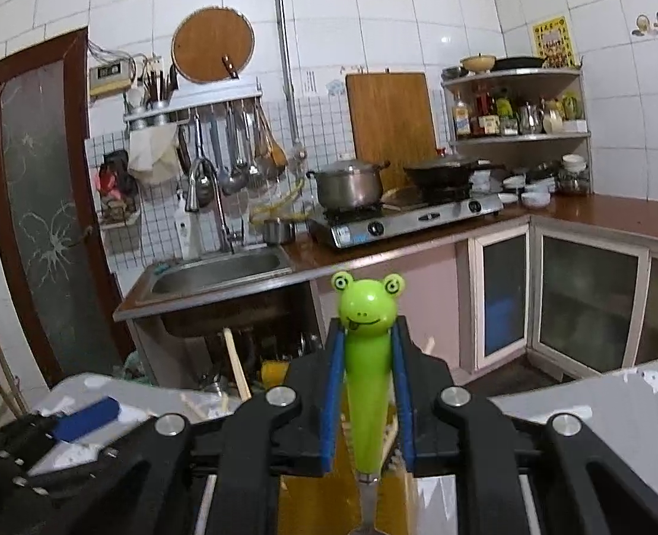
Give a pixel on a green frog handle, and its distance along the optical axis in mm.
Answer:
[366, 376], 107 mm

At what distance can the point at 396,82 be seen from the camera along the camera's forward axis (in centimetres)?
157.5

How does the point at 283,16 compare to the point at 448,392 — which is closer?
the point at 448,392

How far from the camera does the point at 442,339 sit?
1385mm

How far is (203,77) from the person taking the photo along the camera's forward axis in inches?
52.59

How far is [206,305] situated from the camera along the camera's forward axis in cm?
110.2

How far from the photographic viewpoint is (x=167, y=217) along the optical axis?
4.788ft

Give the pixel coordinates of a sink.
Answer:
[219,272]

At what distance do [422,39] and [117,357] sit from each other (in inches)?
87.02

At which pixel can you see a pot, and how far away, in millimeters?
(350,189), 1259 millimeters

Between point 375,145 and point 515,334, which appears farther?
point 375,145

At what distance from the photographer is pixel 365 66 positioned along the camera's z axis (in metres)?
1.54

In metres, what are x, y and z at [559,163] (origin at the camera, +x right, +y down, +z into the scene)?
(1.172, -0.512, 1.538)

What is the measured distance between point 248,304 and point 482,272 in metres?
0.85

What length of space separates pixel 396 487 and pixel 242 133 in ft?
4.80

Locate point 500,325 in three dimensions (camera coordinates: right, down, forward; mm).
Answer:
(708, 254, 1397)

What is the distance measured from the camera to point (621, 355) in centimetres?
97.9

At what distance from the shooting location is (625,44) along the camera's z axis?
988 millimetres

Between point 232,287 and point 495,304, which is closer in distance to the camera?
point 232,287

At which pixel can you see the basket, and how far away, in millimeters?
(305, 513), 246 millimeters

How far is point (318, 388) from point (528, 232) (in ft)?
4.83
